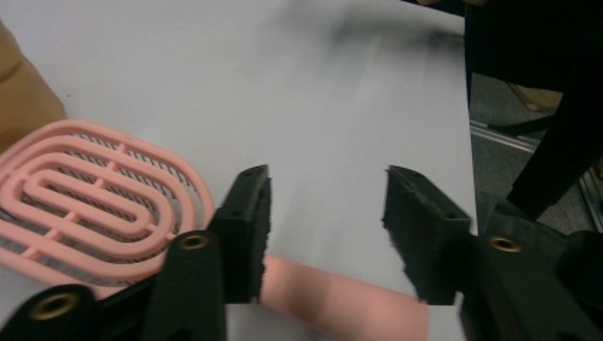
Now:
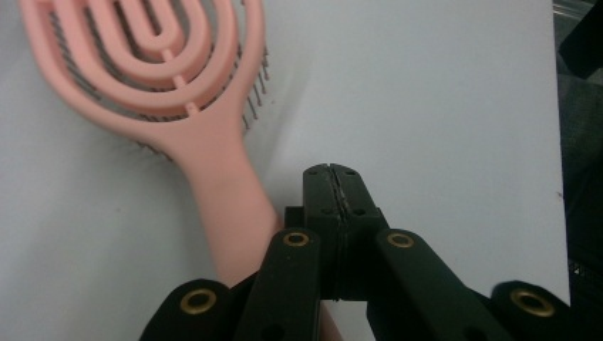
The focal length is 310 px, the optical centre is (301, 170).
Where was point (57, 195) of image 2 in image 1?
hidden
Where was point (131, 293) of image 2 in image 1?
out of view
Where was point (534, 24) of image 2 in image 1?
[460, 186]
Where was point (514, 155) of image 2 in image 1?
hidden
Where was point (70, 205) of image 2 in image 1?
hidden
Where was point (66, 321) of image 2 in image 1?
out of view
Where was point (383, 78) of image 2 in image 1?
[344, 221]
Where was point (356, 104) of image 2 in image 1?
[322, 240]
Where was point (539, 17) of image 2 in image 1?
[464, 181]
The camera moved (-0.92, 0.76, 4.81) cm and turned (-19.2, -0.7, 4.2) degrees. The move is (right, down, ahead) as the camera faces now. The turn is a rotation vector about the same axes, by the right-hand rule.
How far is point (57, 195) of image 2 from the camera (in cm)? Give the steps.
Same point in image 1: hidden, so can't triangulate
Depth by eye ≈ 11.4 cm
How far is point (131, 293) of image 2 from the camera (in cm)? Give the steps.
Same point in image 1: out of view, so can't triangulate
Depth by eye ≈ 10.5 cm
